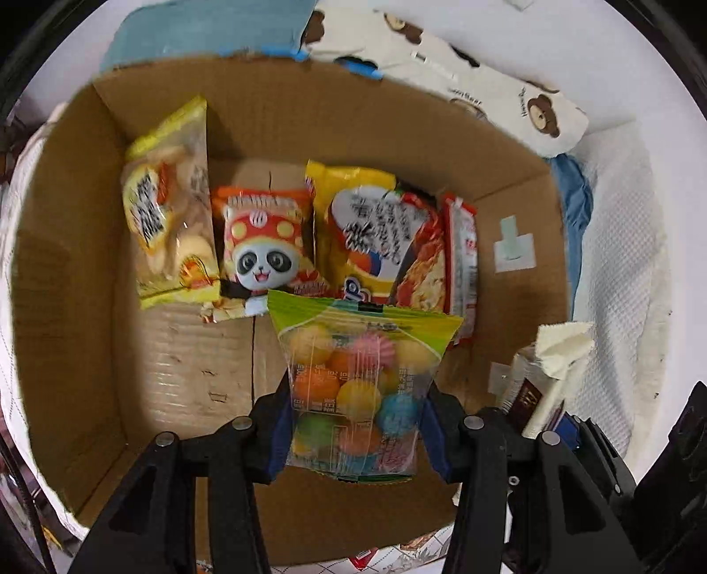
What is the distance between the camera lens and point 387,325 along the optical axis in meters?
0.093

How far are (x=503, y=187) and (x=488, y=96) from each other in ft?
2.194

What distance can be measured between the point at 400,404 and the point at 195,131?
0.165m

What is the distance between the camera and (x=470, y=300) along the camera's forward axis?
0.220m

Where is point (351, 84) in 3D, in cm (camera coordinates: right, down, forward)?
(-0.1, -10.7, 10.6)

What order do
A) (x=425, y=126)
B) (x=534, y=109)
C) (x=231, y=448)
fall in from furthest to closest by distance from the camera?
1. (x=534, y=109)
2. (x=425, y=126)
3. (x=231, y=448)

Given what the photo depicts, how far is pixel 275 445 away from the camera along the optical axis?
2.83 inches

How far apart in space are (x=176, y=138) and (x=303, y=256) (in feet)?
0.331

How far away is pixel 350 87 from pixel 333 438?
0.161m

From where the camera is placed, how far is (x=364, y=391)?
0.300 ft

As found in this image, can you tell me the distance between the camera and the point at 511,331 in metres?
0.193

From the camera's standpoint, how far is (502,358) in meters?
0.198

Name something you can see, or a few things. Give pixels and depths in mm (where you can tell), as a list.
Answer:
- brown cardboard box (71, 309)
- yellow biscuit pack (170, 212): 111 mm
- red pack (462, 264): 207 mm
- orange panda pack (264, 247): 134 mm

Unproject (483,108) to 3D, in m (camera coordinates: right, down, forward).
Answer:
(0.372, -0.545, 0.575)

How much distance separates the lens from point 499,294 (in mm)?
207

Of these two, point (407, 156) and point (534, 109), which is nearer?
point (407, 156)

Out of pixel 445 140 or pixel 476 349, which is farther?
pixel 476 349

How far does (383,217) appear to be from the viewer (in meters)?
0.171
